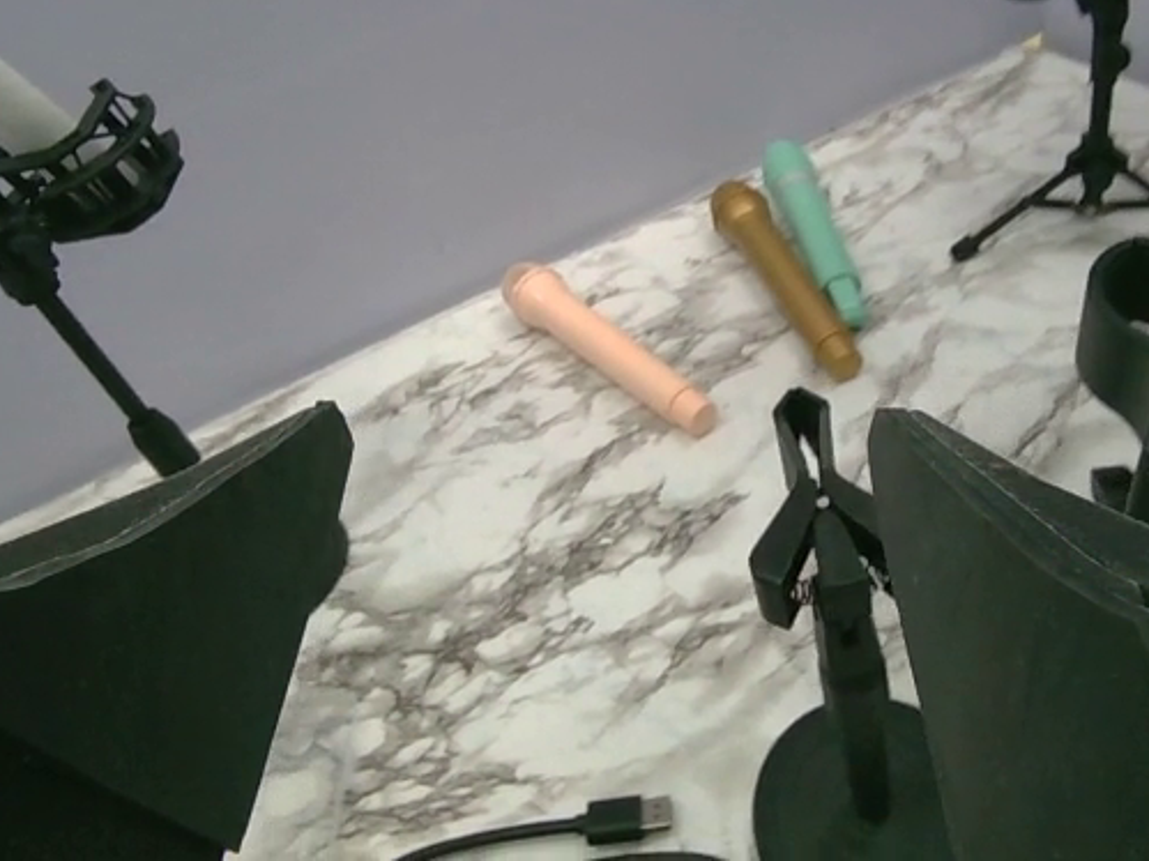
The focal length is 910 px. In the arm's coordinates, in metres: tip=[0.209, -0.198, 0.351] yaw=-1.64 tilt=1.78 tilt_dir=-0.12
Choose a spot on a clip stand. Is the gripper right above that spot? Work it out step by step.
Clip stand: at (843, 790)
Going straight down, the gripper lands: below the image
Gap right in the image ≈ 0.022 m
Gap up in the image ≈ 0.083 m
Image right, in the arm's axes = (cos(yaw), sin(yaw)) = (cos(-1.64), sin(-1.64)) = (-0.069, -0.998)
Image up, in the arm's axes = (-sin(yaw), cos(yaw)) = (0.998, -0.069)
Move = gap right × image right + gap up × image up = 0.022 × (-0.069, -0.998) + 0.083 × (0.998, -0.069) = (0.081, -0.028) m
New position = tip + move = (0.209, -0.198) + (0.081, -0.028) = (0.290, -0.226) m
Distance to move = √(0.081² + (-0.028)²) = 0.086 m
Lined up (within 0.02 m)? 0.086 ≥ 0.02, so no
